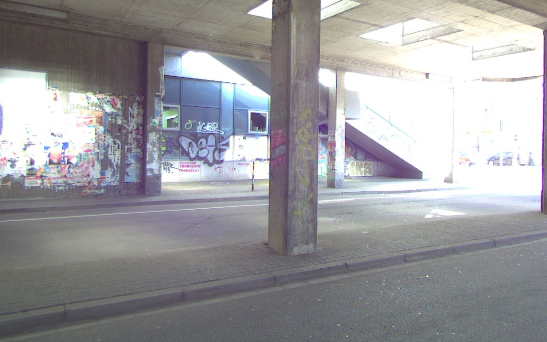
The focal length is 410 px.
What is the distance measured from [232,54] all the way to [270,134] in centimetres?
913

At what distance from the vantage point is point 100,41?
38.5 feet

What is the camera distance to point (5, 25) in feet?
35.0

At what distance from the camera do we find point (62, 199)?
35.5 feet

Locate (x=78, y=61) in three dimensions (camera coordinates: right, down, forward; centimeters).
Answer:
(-545, -294, 1150)

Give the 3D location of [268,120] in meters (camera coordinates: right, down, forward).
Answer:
(-0.06, -0.66, 5.51)

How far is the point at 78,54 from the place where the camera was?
11.5 m

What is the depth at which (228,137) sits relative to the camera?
57.7 ft

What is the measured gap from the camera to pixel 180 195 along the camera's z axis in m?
11.9

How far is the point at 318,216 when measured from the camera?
875 centimetres

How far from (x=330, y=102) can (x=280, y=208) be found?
11222 mm

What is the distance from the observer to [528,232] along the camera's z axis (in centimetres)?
700

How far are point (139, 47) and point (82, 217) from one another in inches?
228

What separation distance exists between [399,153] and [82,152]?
14409 millimetres

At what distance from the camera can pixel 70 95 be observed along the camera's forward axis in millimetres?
11445

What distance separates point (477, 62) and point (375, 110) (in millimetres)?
4835

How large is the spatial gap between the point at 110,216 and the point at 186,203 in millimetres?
2508

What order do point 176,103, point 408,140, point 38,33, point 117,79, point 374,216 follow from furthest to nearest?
point 408,140, point 176,103, point 117,79, point 38,33, point 374,216

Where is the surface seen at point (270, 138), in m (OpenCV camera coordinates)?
(-0.04, -0.43, 5.53)

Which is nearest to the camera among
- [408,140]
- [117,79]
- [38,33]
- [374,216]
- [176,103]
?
[374,216]

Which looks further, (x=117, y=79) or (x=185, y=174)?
(x=185, y=174)

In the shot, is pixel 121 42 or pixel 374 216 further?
pixel 121 42

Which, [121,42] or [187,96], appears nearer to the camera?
[121,42]
